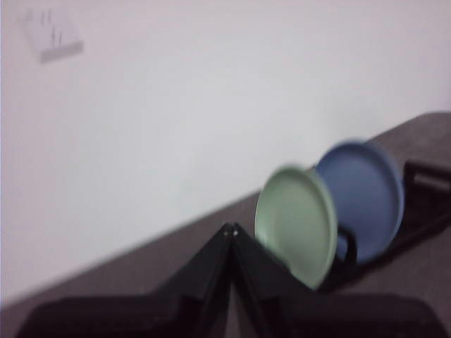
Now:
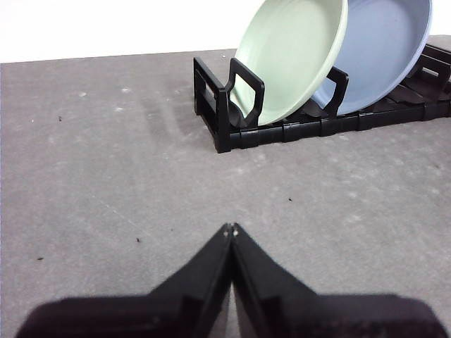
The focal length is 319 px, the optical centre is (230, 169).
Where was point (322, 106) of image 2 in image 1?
[342, 259]
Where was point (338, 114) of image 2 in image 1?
[358, 261]
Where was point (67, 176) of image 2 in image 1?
out of view
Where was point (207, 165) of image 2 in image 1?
out of view
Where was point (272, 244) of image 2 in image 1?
out of view
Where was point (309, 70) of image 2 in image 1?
[320, 244]
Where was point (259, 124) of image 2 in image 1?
hidden
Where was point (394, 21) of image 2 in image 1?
[372, 174]
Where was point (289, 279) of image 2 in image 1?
on the gripper
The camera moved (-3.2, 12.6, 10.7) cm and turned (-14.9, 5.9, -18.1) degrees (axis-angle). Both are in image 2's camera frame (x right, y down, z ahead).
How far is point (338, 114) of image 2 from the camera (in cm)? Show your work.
In image 1: (358, 261)
Lens distortion: small
Without the rotation = (358, 261) rotated by (14.9, -5.9, 18.1) degrees = (297, 202)
Shift in y = 202 - 114 = 88 px
Pixels from centre = 202 - 169 = 33 px
Depth = (focal length × move down - pixels from centre × move ahead) / shift = (319 × 12.6 - 33 × 10.7) / 88 = (4019.4 - 353.1) / 88 = 3666.3 / 88 = 41.7 cm
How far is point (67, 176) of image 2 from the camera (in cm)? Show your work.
In image 1: out of view, so can't triangulate
Depth ≈ 33.1 cm
